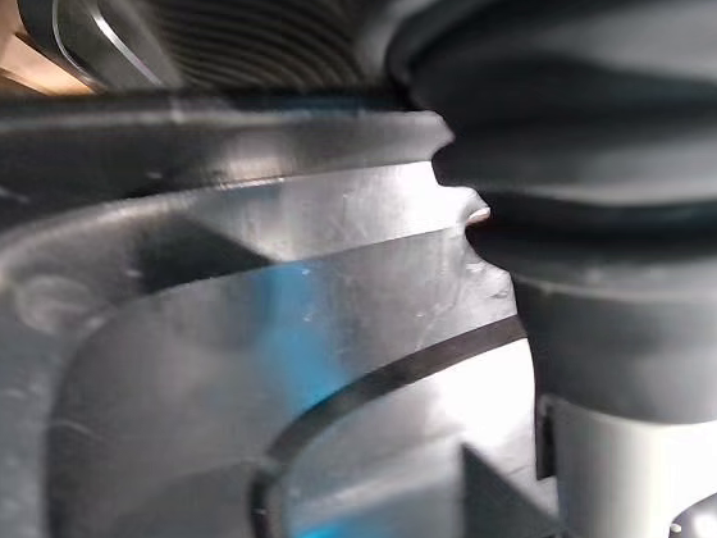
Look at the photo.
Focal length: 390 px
[request] depth from camera for the spot at column 352, row 450
A. 13.5 cm
B. 26.1 cm
C. 50.6 cm
D. 98.0 cm
[reply] A
[request] depth from camera for the spot at column 563, row 172
A. 1.3 cm
B. 6.2 cm
C. 3.7 cm
D. 2.2 cm
[reply] B
[request] depth from camera for the spot at column 218, row 205
A. 12.8 cm
B. 7.8 cm
[reply] B
[request] depth from camera for the spot at column 675, row 209
A. 9.8 cm
B. 15.6 cm
C. 6.1 cm
[reply] C
[request] depth from camera for the spot at column 228, row 191
A. 3.8 cm
B. 7.9 cm
C. 33.3 cm
D. 16.2 cm
[reply] B
[request] depth from camera for the spot at column 209, row 115
A. 6.4 cm
B. 14.1 cm
C. 1.3 cm
D. 2.9 cm
[reply] A
[request] the camera and the spot at column 313, row 495 less than 30 cm apart?
A. No
B. Yes
[reply] B
